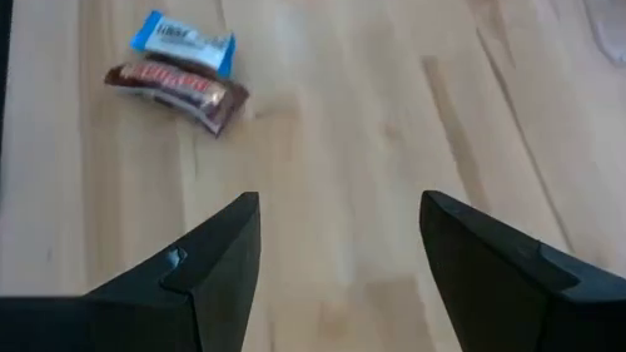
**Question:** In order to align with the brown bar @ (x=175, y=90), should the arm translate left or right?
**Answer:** Left.

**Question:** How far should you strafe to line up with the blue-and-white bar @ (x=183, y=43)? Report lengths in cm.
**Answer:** Left 10.3 cm.

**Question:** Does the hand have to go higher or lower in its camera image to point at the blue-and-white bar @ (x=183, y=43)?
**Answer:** Up.

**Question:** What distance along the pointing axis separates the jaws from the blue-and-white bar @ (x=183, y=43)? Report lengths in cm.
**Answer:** 20.0 cm.

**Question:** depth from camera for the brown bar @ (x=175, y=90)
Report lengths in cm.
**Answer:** 27.2 cm.

